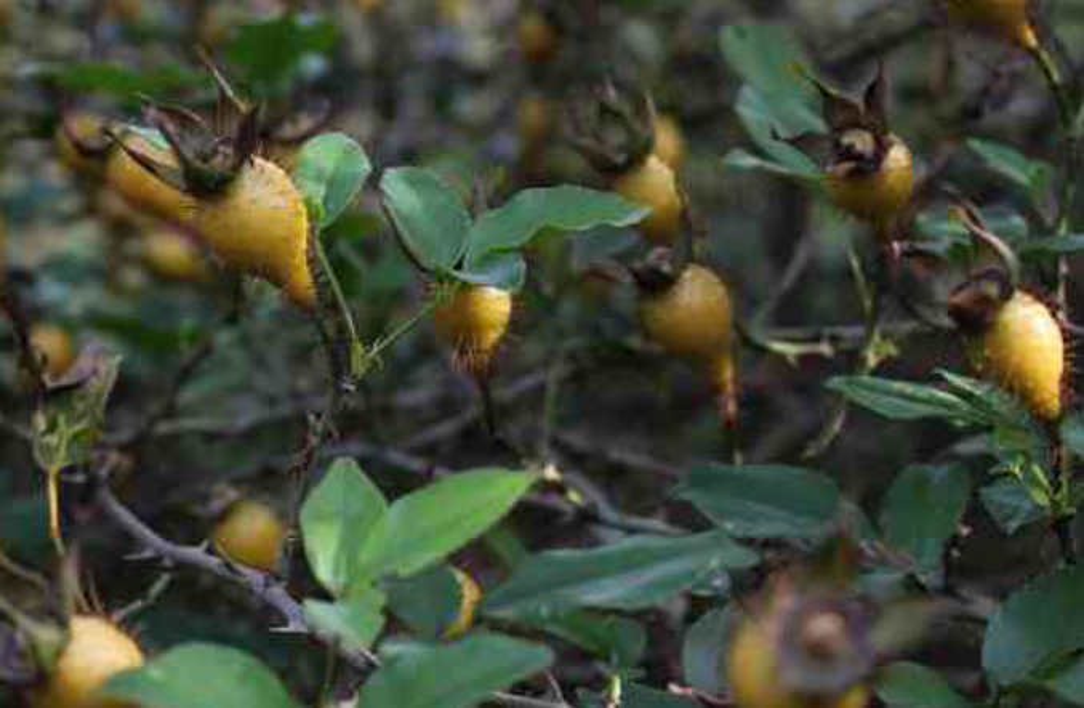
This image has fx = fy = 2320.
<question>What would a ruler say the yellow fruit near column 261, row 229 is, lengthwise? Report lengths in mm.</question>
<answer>approx. 30 millimeters</answer>
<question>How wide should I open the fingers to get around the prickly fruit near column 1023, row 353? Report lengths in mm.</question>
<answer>approx. 18 millimeters</answer>
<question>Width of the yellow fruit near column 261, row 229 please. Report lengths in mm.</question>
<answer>approx. 20 millimeters</answer>
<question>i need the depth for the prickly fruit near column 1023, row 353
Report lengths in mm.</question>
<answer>approx. 458 millimeters</answer>
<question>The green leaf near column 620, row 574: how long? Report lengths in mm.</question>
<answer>approx. 48 millimeters</answer>
